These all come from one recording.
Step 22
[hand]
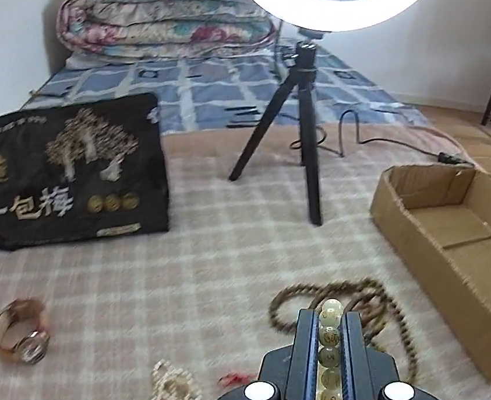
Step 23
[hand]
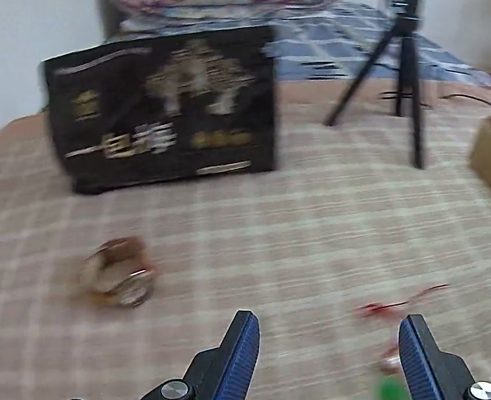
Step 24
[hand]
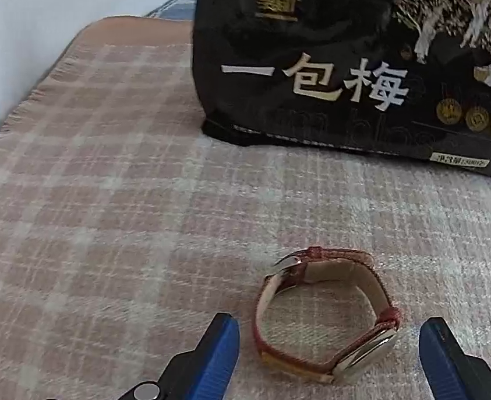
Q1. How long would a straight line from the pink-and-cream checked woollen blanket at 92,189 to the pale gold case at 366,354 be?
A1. 173 mm

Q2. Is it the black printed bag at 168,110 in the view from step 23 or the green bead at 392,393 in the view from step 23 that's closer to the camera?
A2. the green bead

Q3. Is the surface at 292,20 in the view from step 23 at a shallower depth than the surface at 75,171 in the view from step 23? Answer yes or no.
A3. no

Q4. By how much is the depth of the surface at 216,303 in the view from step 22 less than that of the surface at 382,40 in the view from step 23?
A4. 57 mm

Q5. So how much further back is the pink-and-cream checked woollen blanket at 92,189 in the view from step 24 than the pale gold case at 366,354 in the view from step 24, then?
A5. 83 mm

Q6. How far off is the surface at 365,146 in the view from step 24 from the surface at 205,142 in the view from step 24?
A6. 103 mm

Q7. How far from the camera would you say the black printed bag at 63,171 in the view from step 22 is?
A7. 338 mm

